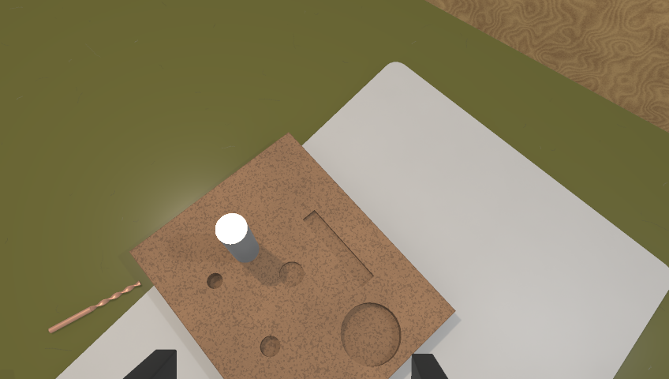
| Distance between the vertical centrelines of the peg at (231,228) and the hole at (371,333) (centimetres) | 9.3 |
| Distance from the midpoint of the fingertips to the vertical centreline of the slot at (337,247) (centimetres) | 7.2 |
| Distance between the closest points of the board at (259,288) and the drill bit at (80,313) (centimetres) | 0.8 |
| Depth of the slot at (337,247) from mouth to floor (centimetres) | 0.3 |
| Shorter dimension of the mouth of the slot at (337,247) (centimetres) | 1.0 |
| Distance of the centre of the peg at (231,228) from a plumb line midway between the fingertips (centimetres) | 7.8 |
